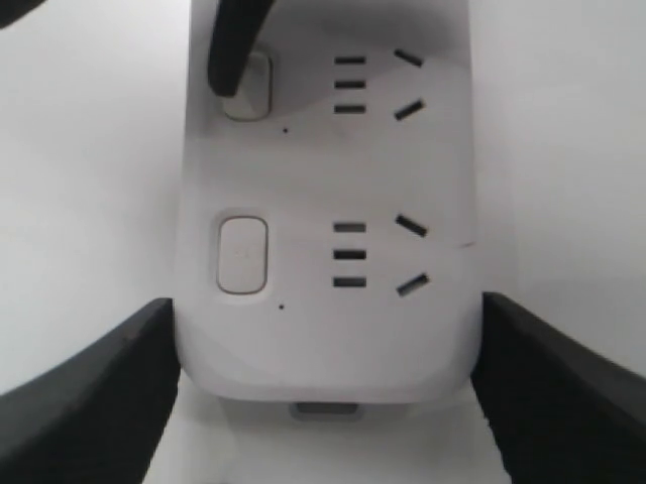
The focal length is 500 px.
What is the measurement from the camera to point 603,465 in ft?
0.193

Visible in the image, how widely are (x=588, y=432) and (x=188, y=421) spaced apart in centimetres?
10.3

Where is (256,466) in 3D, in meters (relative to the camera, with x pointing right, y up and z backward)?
(-0.017, -0.065, -0.131)

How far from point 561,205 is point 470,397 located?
0.067m

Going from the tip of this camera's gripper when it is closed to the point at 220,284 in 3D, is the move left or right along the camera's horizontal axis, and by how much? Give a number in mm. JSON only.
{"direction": "left", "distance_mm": 24}

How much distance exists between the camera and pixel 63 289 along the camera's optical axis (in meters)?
0.141

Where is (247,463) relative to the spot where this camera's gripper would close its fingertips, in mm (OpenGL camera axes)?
(-21, -32, -12)

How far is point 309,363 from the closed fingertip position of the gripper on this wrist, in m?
0.014

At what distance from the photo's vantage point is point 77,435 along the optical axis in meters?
0.063

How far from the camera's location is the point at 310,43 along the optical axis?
0.400ft

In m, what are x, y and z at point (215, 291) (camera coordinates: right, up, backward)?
(-0.023, -0.016, -0.111)

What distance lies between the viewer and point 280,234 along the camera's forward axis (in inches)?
4.45

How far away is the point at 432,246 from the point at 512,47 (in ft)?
0.254

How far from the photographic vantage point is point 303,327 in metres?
0.108

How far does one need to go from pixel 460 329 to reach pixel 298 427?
0.177 ft

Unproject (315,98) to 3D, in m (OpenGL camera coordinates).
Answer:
(-0.001, 0.029, -0.119)

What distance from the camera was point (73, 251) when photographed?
0.142 m

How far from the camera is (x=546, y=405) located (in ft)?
0.240

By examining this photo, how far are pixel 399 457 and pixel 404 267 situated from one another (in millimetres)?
55

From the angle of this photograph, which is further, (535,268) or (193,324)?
(535,268)

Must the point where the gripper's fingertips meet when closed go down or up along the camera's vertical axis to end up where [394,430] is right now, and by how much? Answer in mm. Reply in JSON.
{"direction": "down", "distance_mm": 24}

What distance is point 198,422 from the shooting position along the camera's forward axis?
133 millimetres

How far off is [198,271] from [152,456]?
1.50 inches

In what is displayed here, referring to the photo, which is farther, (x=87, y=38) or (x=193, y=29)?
(x=87, y=38)

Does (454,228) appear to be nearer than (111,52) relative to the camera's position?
Yes
